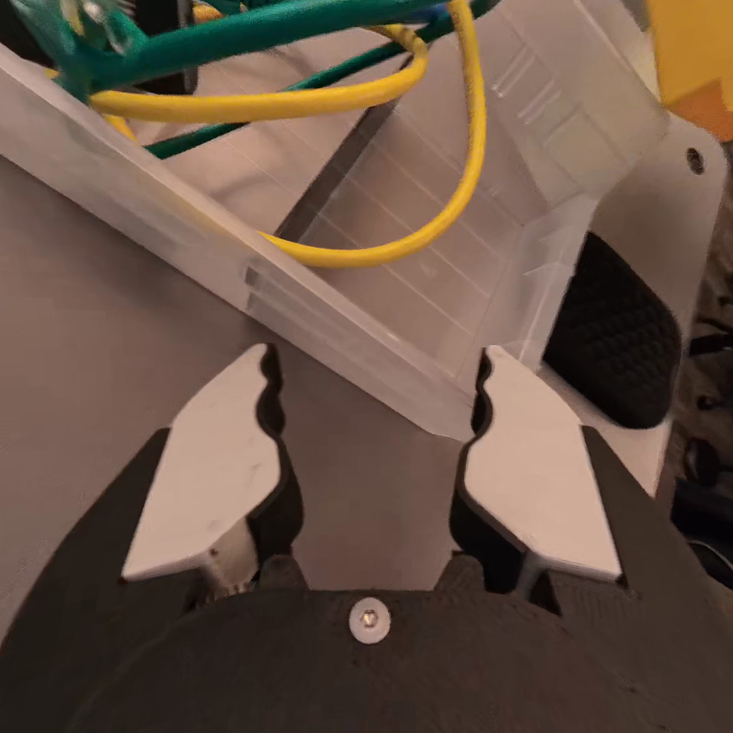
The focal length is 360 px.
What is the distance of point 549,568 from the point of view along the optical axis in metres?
0.06

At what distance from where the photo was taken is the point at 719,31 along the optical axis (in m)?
0.16

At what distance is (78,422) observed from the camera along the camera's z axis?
16.0 cm

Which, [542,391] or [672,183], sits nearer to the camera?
[542,391]

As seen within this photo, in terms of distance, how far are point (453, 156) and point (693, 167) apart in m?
0.37

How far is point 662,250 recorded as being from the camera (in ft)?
1.19

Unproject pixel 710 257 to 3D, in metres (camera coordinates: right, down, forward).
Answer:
(1.803, -0.569, 1.802)

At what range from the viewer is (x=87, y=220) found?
6.79 inches

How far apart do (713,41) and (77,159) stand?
281mm

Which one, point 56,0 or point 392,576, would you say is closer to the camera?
point 56,0

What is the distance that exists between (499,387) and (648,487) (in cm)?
31.1

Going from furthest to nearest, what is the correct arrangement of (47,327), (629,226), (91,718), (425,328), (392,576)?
(629,226)
(425,328)
(392,576)
(47,327)
(91,718)

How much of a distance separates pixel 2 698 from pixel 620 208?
46.3 cm

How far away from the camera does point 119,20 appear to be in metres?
0.09

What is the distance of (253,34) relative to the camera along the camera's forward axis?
3.36 inches

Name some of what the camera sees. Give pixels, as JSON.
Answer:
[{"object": "clear bin", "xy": [439, 304]}]

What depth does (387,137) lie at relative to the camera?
245 millimetres

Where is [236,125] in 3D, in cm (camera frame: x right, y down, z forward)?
(-6.6, -12.4, 18.9)
